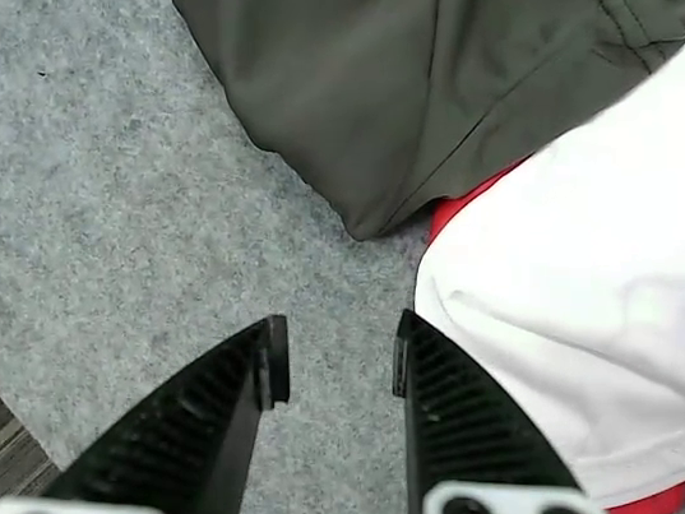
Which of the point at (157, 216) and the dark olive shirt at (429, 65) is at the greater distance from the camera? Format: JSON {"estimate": "point at (157, 216)"}
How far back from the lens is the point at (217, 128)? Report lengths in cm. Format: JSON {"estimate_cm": 26.0}
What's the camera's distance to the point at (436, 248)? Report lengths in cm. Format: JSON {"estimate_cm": 22.5}
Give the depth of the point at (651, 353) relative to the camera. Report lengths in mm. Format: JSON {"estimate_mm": 193}
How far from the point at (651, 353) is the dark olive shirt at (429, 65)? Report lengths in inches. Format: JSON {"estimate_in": 5.0}
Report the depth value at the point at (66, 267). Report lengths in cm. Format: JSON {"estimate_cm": 27.1}
